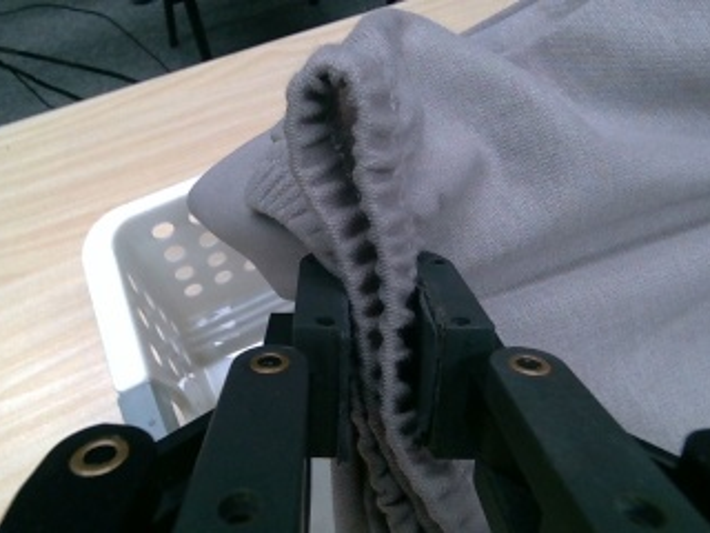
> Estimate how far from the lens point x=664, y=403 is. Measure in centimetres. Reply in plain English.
The range from the camera to point x=664, y=403 is 11.7 cm.
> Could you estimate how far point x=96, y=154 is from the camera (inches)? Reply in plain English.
From the viewpoint of this photo, point x=96, y=154 is 11.3 in away.
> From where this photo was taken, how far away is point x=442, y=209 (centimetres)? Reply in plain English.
Measured from the camera, point x=442, y=209 is 9.8 cm away.
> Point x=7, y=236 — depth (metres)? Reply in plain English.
The depth of point x=7, y=236 is 0.256 m.
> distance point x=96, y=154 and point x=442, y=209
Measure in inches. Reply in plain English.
The direct distance between point x=96, y=154 and point x=442, y=209 works out to 10.4 in.
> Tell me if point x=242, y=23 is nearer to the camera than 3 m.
yes
